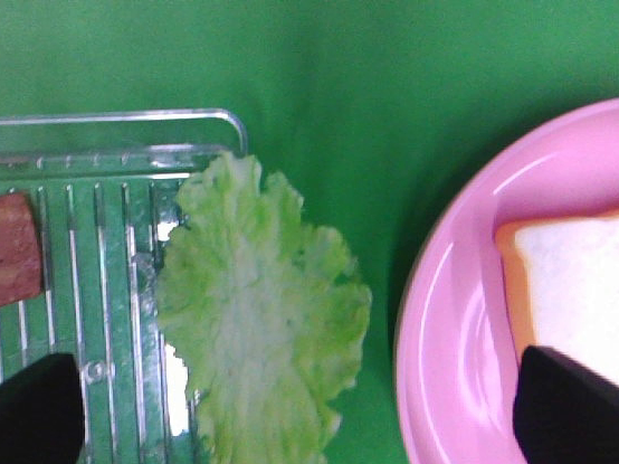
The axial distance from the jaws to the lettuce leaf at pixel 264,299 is 51 mm.
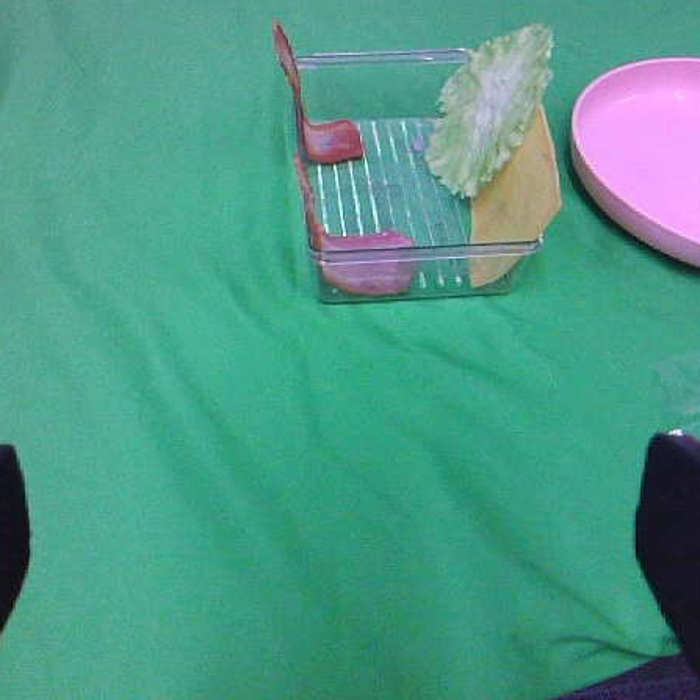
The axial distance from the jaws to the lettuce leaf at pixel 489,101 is 415 mm.
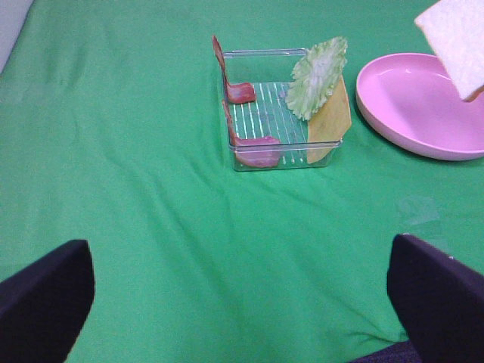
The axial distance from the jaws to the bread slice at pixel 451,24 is 317 mm.
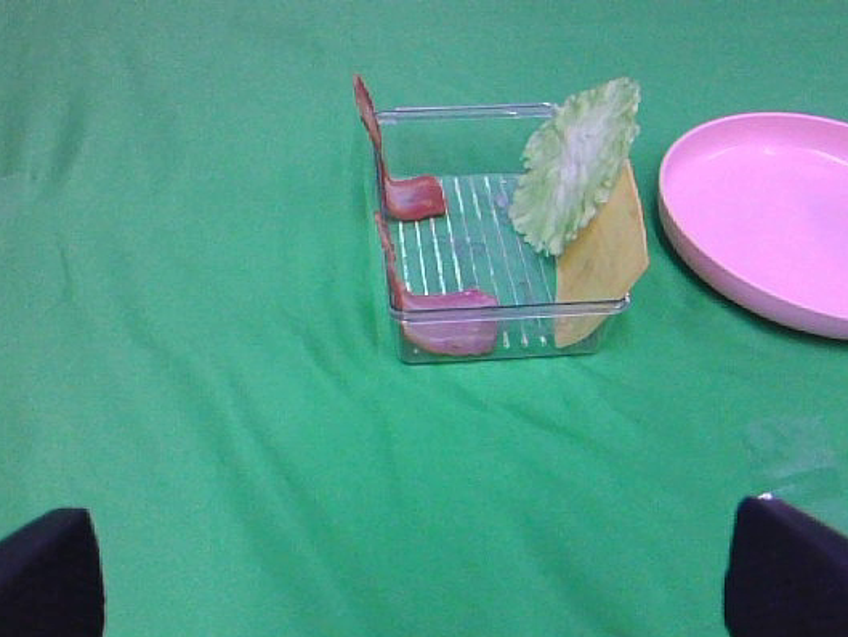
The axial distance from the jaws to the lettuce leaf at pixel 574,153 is 418 mm.
